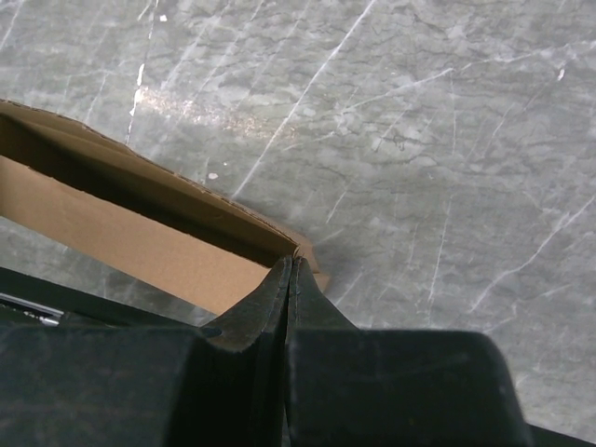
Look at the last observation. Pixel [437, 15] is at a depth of 28.9 cm.
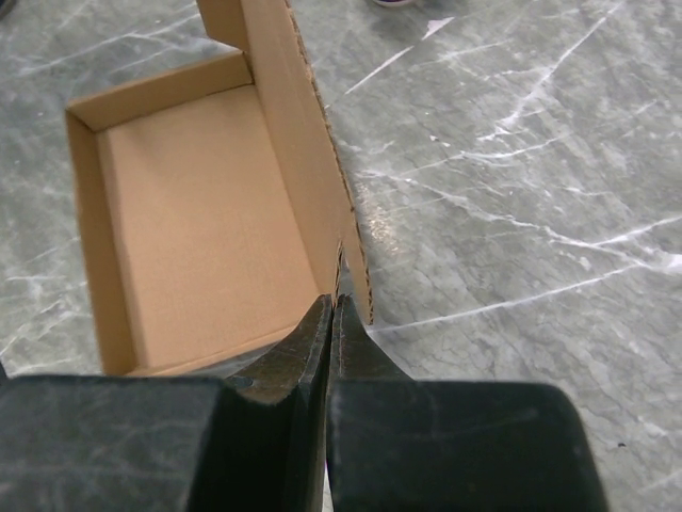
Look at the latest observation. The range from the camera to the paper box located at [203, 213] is 30.8 cm.
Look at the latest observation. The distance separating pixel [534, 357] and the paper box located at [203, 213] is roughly 24.8 cm.
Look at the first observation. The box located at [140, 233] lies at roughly 17.1 cm from the camera.
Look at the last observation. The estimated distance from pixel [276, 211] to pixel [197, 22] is 18.1 cm.
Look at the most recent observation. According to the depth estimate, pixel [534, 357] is 26.5 cm from the camera.
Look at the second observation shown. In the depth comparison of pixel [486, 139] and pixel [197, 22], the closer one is pixel [486, 139].
